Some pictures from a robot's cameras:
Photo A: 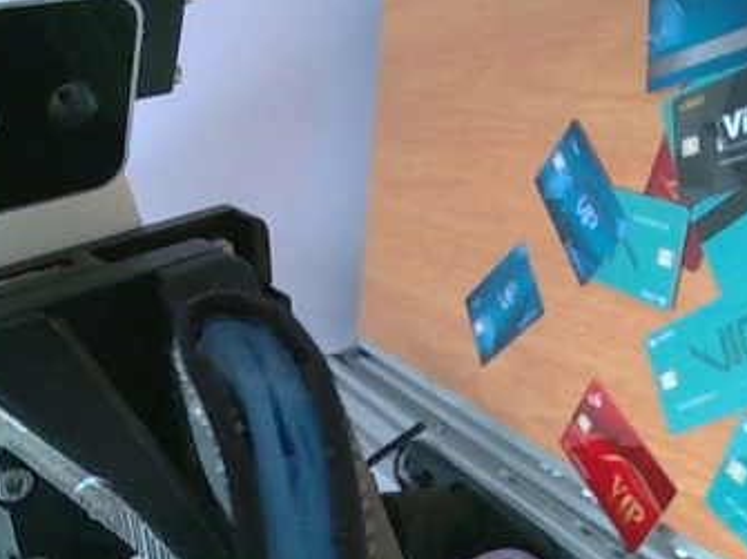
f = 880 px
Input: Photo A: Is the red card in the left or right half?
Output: Right
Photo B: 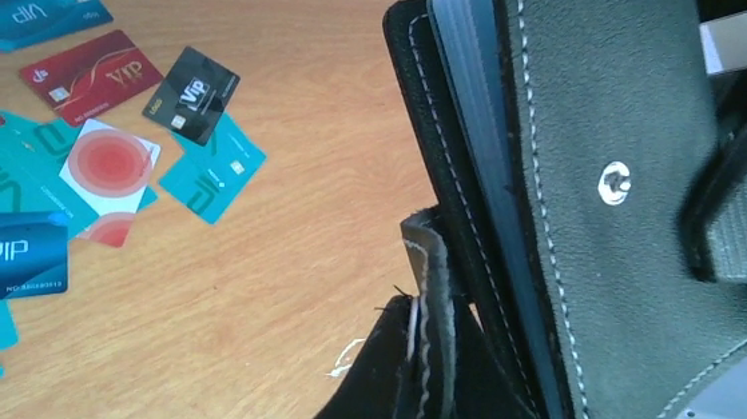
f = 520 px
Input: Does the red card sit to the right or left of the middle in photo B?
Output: Left
